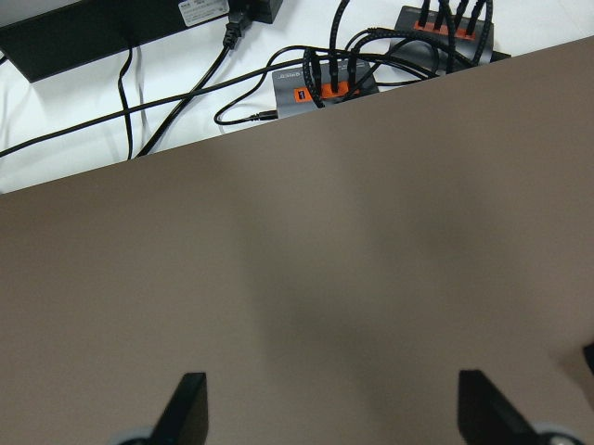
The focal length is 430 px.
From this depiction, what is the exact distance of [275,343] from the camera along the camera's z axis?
0.263 meters

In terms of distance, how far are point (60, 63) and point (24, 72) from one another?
0.037 meters

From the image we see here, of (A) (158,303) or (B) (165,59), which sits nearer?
(A) (158,303)

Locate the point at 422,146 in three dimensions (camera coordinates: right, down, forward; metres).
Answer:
(0.091, -0.056, 0.312)

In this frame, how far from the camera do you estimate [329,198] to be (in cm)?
30.2

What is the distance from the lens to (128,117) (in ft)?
1.349

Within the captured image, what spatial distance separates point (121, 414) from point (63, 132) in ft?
0.876

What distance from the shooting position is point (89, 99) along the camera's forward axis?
442 millimetres

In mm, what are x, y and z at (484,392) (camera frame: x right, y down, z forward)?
(59, 53, 136)

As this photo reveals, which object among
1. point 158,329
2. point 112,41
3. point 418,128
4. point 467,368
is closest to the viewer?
point 467,368

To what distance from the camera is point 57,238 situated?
30.4 cm

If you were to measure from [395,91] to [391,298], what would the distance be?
163 mm

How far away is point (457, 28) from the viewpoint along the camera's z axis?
1.347 ft

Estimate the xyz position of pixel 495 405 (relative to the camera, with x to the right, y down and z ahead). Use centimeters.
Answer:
(5.9, 5.4, 12.9)

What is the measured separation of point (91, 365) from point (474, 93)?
0.327 meters

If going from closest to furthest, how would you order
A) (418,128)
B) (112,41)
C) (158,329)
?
(158,329) < (418,128) < (112,41)

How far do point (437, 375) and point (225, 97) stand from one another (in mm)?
321

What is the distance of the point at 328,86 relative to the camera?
1.293 feet

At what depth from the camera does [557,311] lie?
0.259m

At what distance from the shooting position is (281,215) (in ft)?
0.981

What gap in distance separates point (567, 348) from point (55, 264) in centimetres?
32.9

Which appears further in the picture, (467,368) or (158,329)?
(158,329)

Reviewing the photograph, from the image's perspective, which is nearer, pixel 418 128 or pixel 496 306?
pixel 496 306
